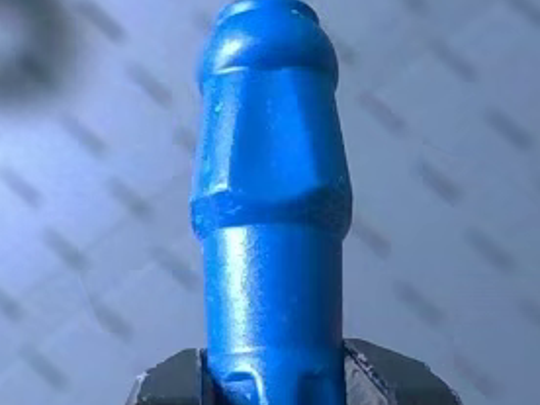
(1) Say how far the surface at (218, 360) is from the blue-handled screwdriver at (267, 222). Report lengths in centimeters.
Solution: 1.8
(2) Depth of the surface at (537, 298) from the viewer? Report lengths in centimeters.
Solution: 24.3
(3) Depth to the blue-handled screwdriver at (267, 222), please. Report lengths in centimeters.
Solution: 9.6
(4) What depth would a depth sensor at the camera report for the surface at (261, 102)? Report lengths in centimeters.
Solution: 10.1
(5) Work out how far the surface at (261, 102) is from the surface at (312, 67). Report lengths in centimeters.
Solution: 0.9
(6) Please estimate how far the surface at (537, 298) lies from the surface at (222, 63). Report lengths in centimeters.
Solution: 17.0
